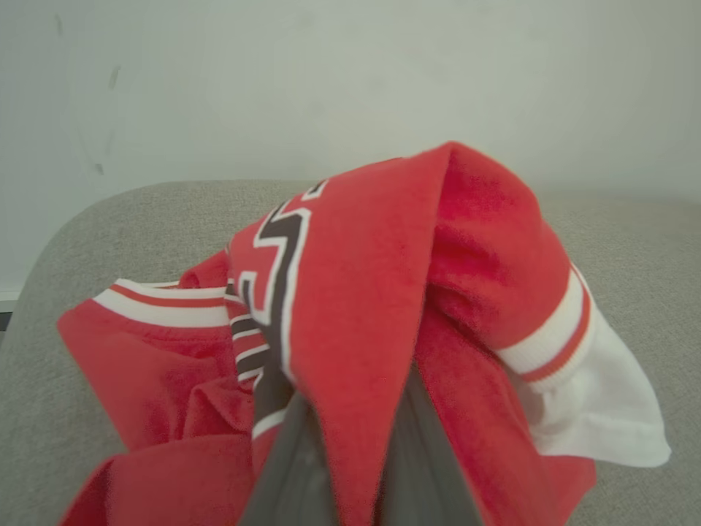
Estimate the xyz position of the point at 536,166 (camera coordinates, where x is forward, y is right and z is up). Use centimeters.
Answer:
(44.7, 24.0, 12.5)

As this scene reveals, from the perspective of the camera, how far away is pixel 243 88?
0.329 meters

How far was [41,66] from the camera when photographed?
0.289 m

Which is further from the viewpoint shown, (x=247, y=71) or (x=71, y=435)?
(x=247, y=71)

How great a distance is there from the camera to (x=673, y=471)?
0.439 ft

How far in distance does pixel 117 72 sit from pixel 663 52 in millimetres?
540

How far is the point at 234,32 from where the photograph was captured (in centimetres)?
29.9

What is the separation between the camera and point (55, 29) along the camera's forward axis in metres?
0.275

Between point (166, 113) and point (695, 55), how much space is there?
0.568m

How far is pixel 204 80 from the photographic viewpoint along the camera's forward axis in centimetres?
31.9

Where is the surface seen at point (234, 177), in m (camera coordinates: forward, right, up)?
(0.386, -0.121, 0.089)

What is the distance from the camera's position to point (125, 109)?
323 millimetres

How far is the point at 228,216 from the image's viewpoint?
219 mm

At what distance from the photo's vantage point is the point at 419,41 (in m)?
0.327

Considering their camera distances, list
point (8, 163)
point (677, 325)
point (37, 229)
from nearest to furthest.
point (677, 325)
point (8, 163)
point (37, 229)

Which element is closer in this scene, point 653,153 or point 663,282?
point 663,282

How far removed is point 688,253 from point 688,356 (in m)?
0.138

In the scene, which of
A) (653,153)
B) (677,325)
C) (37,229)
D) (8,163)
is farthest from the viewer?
(653,153)

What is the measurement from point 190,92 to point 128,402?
29.4 cm

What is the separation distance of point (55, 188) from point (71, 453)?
1.091ft

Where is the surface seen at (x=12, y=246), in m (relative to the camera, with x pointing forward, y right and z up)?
(0.391, -0.363, 0.018)

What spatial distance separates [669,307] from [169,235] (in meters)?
0.316

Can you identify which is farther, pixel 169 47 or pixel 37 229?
pixel 37 229
